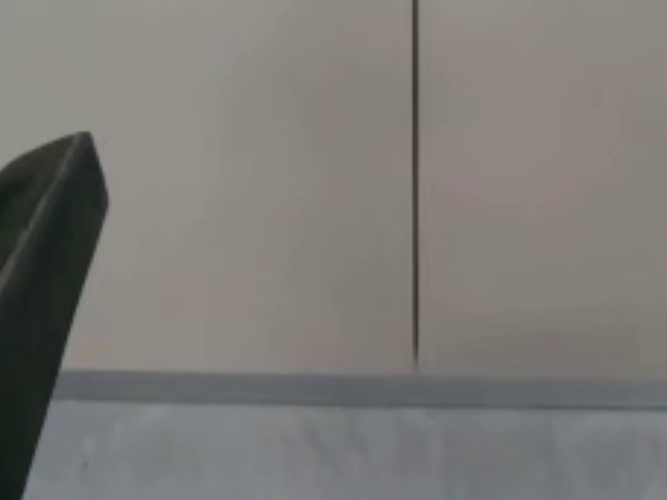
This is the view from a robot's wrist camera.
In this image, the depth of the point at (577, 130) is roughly 23.2 inches.
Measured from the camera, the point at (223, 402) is 34.8 inches away.
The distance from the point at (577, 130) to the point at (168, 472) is 18.7 inches.
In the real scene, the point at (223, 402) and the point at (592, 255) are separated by 15.1 inches, point to point.
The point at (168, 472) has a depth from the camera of 33.2 inches.
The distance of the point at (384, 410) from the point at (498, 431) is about 4.1 inches.
